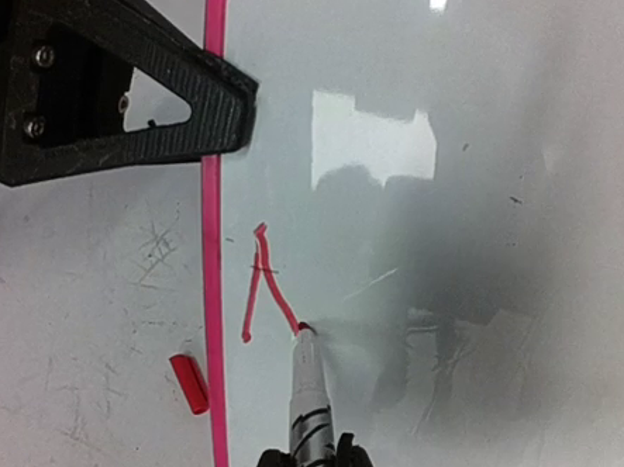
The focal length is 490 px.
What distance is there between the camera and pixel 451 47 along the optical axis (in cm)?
10.3

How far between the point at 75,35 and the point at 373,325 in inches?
4.78

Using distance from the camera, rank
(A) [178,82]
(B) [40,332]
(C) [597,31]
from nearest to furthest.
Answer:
1. (C) [597,31]
2. (A) [178,82]
3. (B) [40,332]

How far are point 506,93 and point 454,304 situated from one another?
55 millimetres

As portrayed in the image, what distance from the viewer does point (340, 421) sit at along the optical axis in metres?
0.143

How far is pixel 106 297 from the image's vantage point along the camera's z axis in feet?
1.145

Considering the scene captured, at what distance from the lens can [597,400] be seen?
119 mm

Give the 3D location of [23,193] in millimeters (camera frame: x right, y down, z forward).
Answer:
(-295, -40, 436)

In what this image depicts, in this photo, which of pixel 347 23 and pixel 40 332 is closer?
pixel 347 23

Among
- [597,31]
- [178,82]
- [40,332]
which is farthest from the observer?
[40,332]

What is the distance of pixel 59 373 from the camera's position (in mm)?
317

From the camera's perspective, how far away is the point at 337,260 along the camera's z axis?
12.7 cm

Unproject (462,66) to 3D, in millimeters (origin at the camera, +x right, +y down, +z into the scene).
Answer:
(35, -38, 104)

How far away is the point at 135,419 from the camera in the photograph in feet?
0.953

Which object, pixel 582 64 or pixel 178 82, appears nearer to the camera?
pixel 582 64

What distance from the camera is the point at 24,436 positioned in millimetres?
290

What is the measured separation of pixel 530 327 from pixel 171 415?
0.803ft

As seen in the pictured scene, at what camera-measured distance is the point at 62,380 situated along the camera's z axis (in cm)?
31.3

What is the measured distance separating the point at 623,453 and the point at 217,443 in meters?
0.138

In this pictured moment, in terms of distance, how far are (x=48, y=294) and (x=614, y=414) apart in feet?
1.280

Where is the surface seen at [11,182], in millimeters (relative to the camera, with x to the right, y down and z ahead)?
(-90, -15, 127)

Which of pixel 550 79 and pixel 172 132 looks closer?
pixel 550 79

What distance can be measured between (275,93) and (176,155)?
0.031 meters
